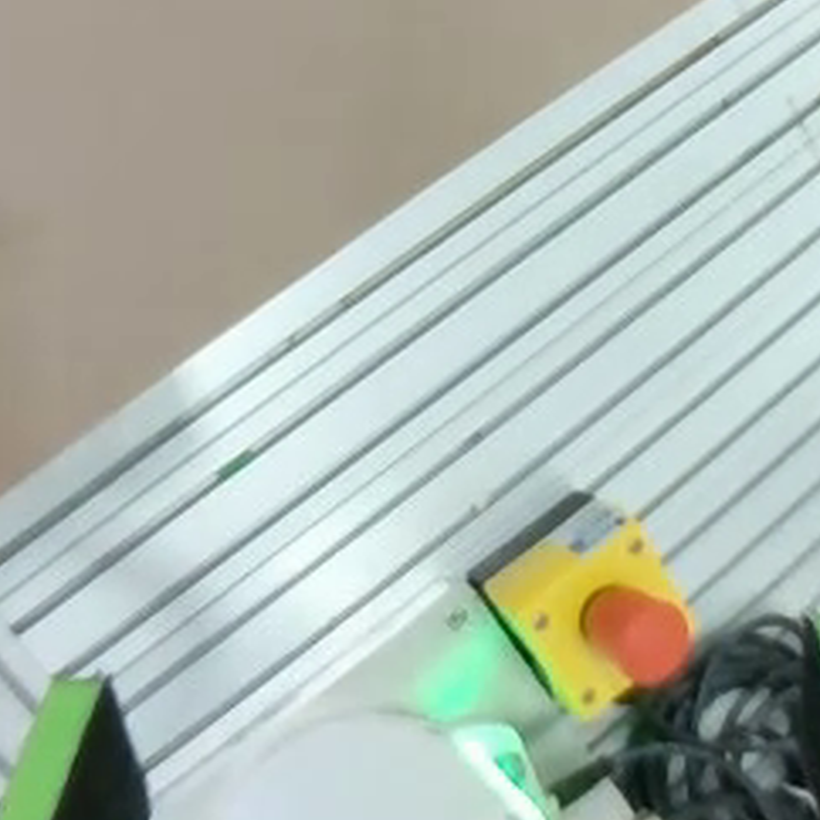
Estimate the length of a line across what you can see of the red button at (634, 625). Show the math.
Real size ≈ 5.2 cm
Edges: (597, 591), (682, 668)
Size in pixels = √((682 − 597)² + (668 − 591)²) = 115 px
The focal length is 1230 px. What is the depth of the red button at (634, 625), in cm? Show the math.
Depth = focal length × real size / size in pixels = 1230 × 5.2 / 115 = 55.6 cm
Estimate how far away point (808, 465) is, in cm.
66.7
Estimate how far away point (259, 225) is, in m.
0.396
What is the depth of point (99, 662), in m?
0.529
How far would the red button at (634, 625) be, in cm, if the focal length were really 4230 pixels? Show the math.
Depth = focal length × real size / size in pixels = 4230 × 5.2 / 115 = 191.3 cm
